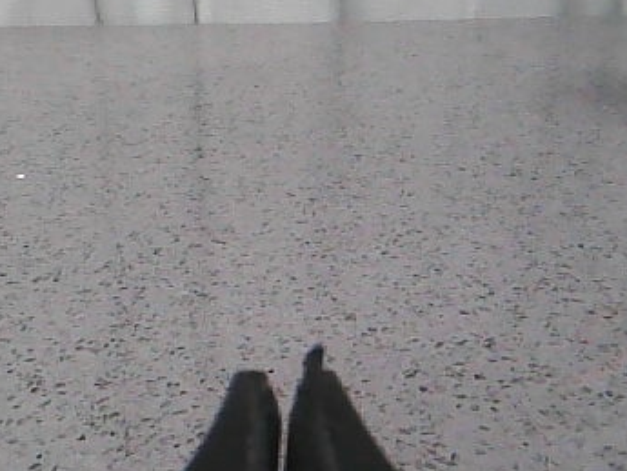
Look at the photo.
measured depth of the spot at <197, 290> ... 30.8 cm.
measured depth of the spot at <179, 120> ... 45.7 cm.
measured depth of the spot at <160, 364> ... 27.0 cm.
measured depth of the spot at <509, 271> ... 31.6 cm.
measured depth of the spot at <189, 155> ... 41.7 cm.
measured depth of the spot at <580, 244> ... 33.3 cm.
